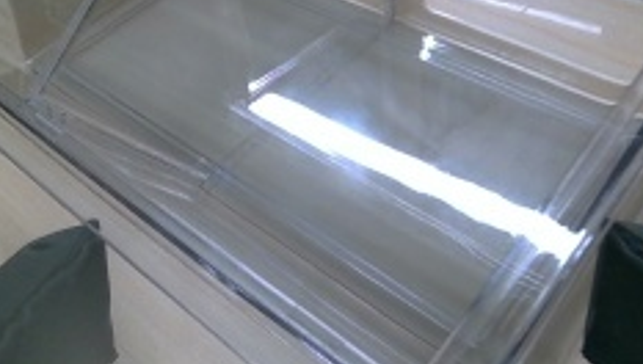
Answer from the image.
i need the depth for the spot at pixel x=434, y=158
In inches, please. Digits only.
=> 9.2
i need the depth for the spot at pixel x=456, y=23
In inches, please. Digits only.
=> 11.0
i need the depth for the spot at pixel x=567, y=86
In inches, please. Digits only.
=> 9.8
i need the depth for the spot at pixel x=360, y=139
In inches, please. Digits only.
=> 9.6
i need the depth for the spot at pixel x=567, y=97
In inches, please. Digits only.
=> 9.6
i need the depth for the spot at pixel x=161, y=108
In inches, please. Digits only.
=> 10.6
